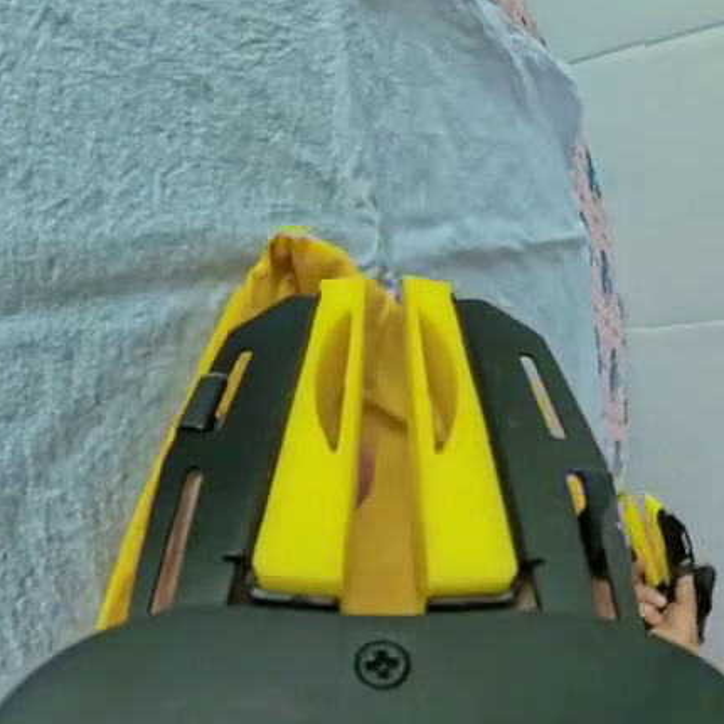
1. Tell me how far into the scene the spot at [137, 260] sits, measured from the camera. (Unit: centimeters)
Estimated at 18.5 cm.
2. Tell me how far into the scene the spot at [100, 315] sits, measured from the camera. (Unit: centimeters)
17.5 cm from the camera.
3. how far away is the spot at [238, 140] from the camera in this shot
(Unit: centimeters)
It's about 22.0 cm away.
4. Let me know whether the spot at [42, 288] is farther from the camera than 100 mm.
Yep.
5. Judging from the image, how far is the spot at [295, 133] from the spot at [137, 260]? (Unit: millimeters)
Somewhere around 122 mm.
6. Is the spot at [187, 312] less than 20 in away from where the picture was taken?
Yep.
